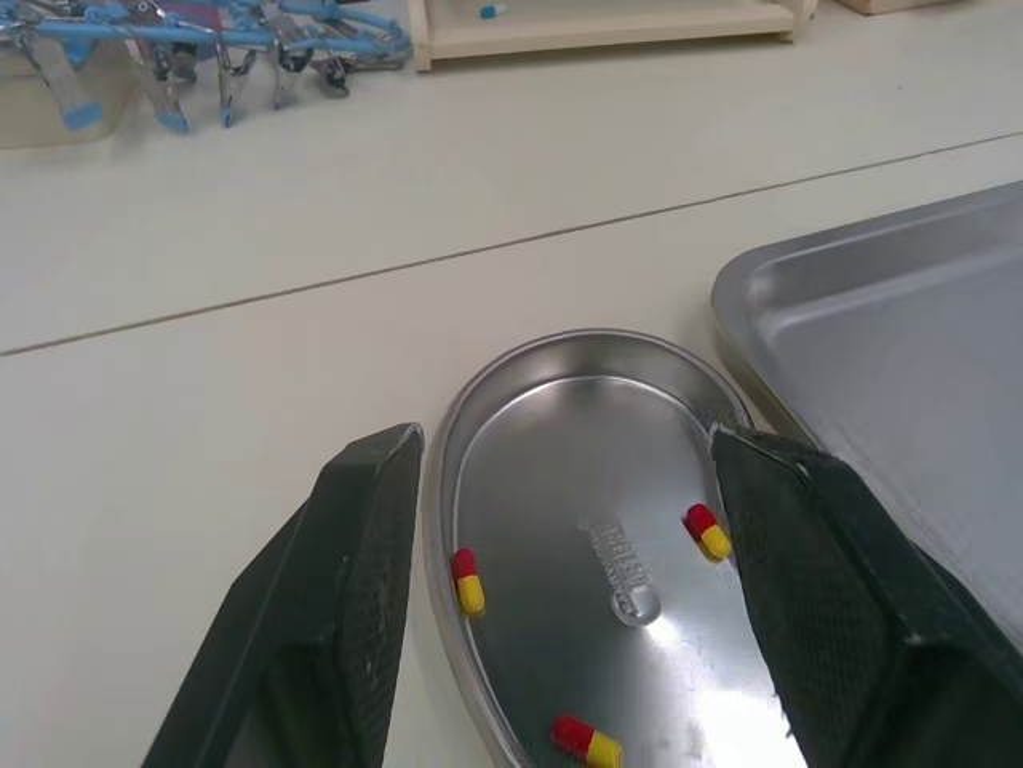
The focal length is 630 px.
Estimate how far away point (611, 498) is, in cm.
22.1
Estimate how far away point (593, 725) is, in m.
0.173
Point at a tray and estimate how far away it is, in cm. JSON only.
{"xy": [569, 460], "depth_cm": 23.1}
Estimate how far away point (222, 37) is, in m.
0.390
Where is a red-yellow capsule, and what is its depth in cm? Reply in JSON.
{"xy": [700, 524], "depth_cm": 21.0}
